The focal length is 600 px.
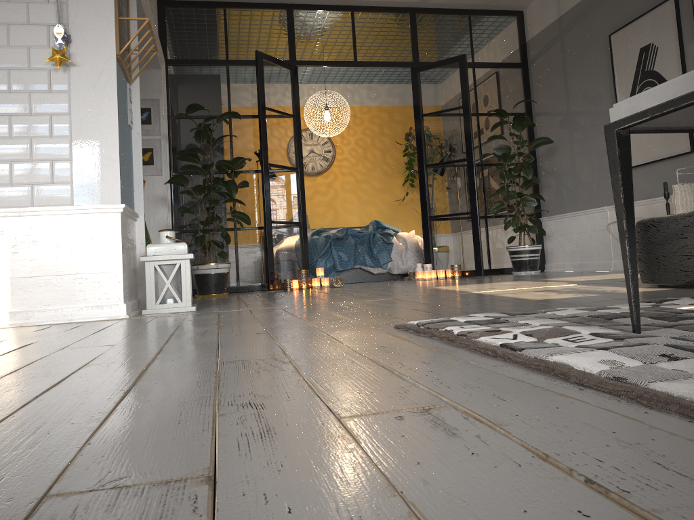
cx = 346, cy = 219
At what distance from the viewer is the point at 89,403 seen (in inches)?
39.2

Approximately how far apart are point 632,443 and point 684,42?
486 centimetres

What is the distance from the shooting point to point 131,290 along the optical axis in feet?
11.2

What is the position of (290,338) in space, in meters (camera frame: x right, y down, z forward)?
(-0.16, 0.34, 1.72)

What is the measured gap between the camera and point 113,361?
1.47 meters

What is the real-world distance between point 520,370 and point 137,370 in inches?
31.8

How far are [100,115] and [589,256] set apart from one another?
4660mm

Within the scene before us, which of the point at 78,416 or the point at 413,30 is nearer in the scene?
the point at 78,416

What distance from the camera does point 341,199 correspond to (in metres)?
8.99

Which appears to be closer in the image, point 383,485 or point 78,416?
point 383,485

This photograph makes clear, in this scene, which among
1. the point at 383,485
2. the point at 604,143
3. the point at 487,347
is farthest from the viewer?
the point at 604,143

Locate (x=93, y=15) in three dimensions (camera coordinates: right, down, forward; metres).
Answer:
(-1.35, -1.08, 3.19)

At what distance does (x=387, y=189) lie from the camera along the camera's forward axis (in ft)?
30.0

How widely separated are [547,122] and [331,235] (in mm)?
2664

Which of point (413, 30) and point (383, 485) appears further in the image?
point (413, 30)

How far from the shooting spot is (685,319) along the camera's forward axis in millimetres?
1432

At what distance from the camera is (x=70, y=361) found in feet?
5.00

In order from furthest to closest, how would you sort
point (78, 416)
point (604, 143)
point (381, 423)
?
point (604, 143) > point (78, 416) > point (381, 423)

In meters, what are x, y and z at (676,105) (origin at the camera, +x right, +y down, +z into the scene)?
(0.60, -0.21, 1.09)

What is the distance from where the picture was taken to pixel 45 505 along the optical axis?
1.78 ft

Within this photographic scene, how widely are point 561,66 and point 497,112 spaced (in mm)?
813

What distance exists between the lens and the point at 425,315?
7.13ft

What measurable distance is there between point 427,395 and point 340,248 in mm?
5779
